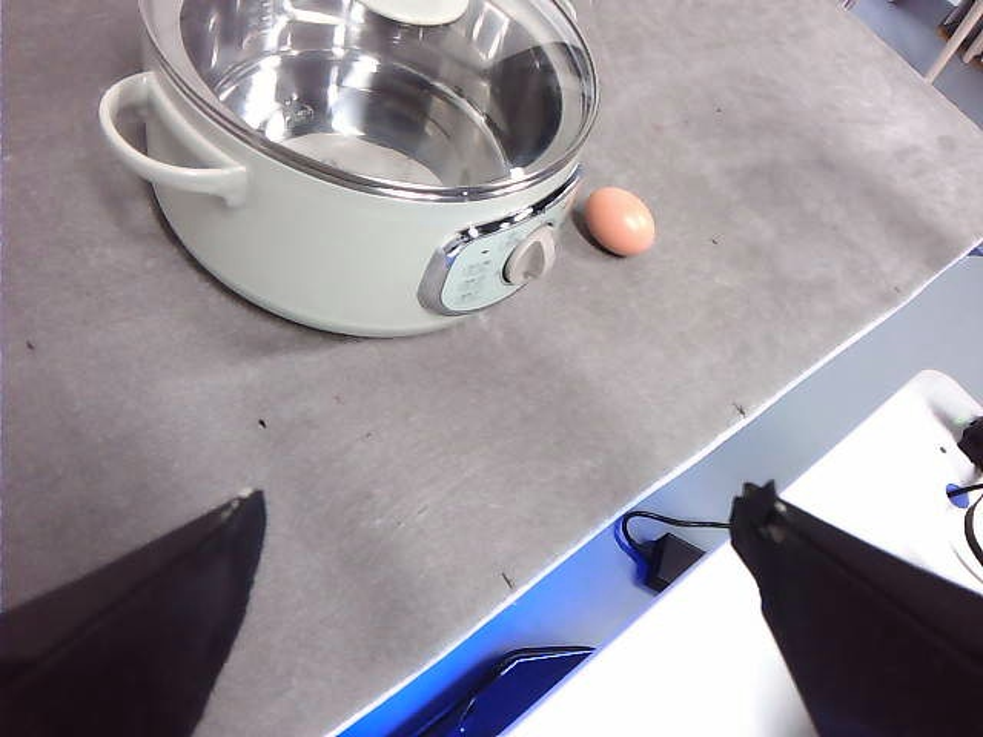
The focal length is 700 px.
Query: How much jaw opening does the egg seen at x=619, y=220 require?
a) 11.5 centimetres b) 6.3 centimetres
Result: b
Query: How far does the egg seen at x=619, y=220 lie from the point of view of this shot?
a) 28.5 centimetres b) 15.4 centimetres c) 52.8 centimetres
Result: c
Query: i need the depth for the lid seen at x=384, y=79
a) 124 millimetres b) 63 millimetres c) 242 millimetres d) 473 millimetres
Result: d
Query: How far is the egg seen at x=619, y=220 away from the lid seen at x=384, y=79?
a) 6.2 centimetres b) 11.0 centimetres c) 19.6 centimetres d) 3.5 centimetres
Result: c
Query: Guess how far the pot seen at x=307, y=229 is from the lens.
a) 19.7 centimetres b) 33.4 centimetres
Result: b
